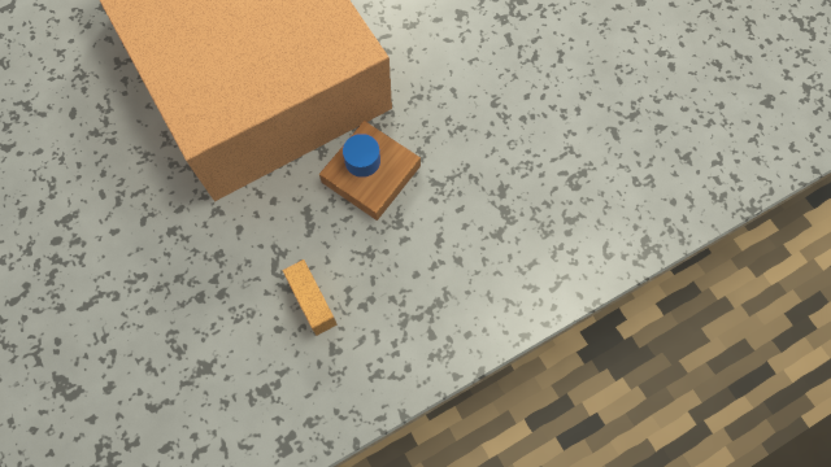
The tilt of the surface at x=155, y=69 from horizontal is 0°.
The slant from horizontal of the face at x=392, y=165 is 0°.
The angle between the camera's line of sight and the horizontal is 70°.
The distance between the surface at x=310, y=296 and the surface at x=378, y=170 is 126 mm.
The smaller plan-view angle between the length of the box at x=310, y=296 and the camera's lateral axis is 61°.
